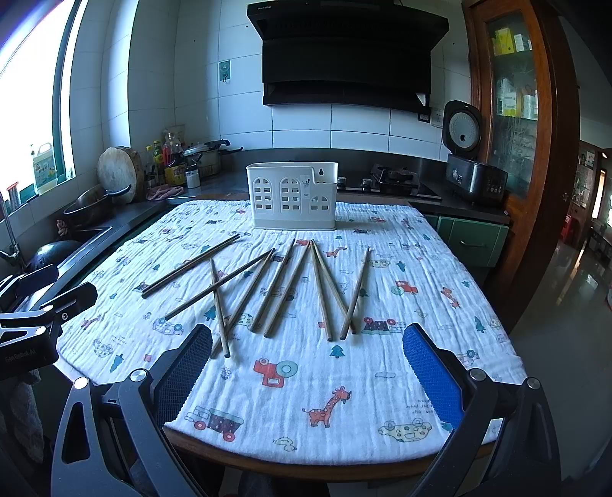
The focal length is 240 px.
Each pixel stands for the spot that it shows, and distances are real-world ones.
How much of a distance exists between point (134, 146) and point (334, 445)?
4.501 feet

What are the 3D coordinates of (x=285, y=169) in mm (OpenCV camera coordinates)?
(-39, -184, 451)

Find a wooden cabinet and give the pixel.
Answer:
(517, 114)

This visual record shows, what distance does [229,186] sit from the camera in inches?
37.28

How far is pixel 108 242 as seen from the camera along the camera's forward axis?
0.586m

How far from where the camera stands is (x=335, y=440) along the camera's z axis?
0.522 ft

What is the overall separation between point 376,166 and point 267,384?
1111 millimetres

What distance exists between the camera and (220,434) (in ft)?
0.524

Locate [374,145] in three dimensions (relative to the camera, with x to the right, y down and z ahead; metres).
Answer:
(0.389, -0.644, 1.164)

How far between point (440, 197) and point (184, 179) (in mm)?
1195

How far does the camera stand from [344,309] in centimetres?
29.8

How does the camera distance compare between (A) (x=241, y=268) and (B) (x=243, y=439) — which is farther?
(A) (x=241, y=268)

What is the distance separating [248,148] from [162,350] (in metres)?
1.279

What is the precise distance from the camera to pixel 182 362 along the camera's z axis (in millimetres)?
78

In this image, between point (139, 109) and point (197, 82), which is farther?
point (197, 82)

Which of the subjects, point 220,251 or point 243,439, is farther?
point 220,251

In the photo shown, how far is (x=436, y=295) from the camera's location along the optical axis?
31.9 centimetres

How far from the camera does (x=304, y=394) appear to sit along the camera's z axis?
0.660 ft
